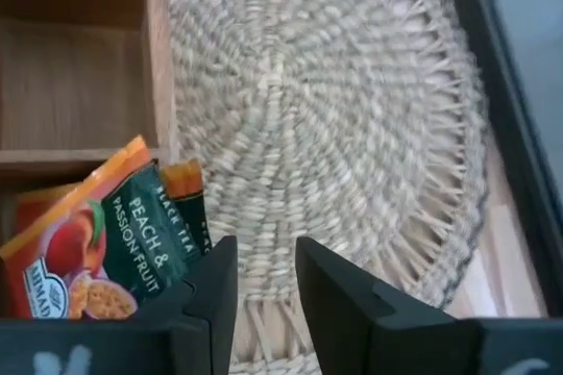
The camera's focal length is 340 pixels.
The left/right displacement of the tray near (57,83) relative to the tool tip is 94 millimeters to the left.
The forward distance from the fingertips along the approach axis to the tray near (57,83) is 71 millimeters.
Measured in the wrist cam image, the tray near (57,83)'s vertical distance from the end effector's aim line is 47 millimeters up.
